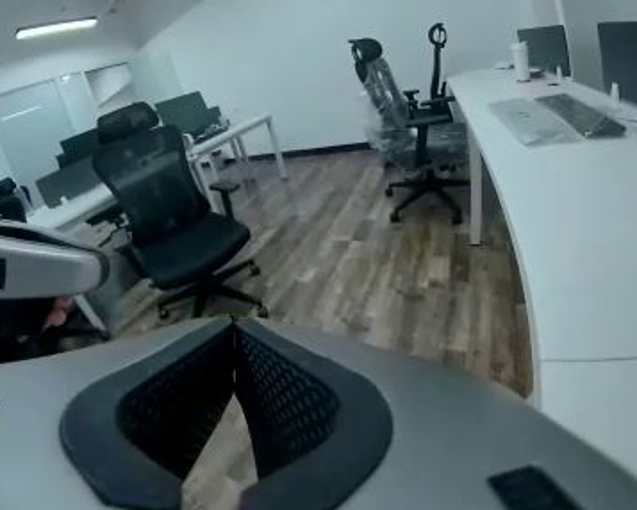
The distance between the lens and pixel column 350, row 316 is 1.30 m.
From the viewpoint of this photo, pixel column 261, row 40 is 2.54 m away.
The difference in camera distance, pixel column 75, row 118 minus pixel column 309, row 321, is 1.22 m.
